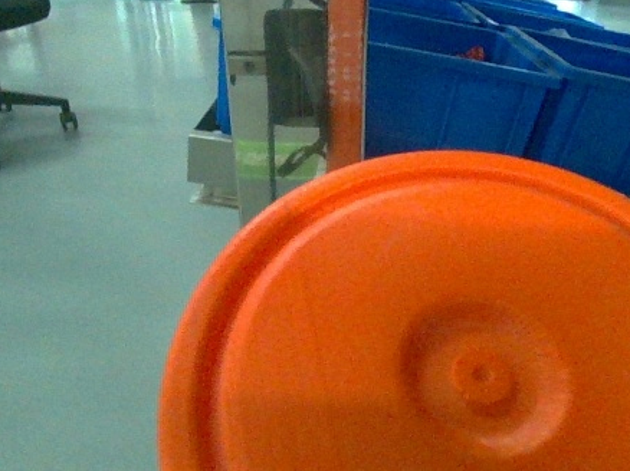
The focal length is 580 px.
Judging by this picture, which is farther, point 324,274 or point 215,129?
point 215,129

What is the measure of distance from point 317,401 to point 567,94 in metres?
0.835

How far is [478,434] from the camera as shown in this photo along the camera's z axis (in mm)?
70

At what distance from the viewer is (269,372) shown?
0.075 m

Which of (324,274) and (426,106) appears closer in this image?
(324,274)

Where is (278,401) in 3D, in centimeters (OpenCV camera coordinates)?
(-0.5, 2.1, 7.3)

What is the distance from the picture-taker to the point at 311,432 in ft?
0.231

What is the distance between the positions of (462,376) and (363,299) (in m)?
0.017

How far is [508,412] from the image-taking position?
71 mm

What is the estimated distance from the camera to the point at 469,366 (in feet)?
0.241

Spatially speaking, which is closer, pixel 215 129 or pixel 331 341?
pixel 331 341

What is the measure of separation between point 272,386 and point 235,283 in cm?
1.5

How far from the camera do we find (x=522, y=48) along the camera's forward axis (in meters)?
0.947

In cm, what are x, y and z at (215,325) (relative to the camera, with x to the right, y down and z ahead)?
(-1.3, 1.2, 7.8)

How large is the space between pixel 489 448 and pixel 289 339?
0.094ft

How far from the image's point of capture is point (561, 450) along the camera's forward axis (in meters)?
0.068

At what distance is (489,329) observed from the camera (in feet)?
0.248
